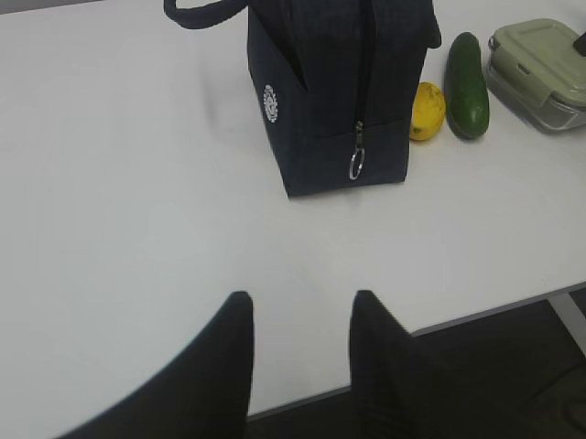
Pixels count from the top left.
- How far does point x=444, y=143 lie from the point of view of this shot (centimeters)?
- 47.0 centimeters
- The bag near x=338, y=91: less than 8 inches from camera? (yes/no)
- No
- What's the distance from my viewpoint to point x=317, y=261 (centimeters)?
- 38.0 centimeters
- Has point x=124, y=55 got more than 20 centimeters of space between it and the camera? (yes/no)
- Yes
